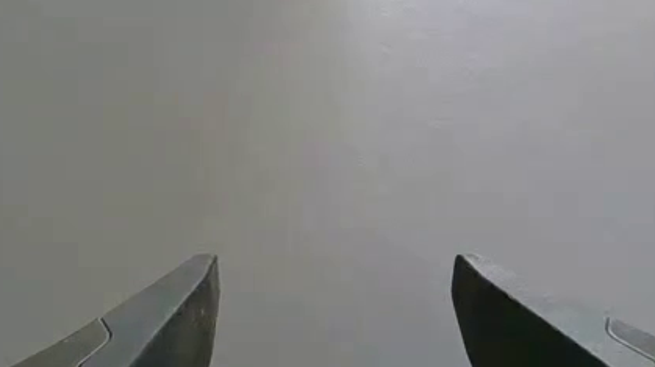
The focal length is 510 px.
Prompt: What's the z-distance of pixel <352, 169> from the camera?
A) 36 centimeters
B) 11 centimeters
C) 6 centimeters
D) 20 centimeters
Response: D

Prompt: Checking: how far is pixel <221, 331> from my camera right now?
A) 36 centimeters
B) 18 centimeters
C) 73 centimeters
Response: B

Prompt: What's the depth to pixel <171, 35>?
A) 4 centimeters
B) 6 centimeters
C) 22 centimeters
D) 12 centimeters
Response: C

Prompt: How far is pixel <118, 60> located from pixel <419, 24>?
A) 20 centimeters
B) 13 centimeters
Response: B

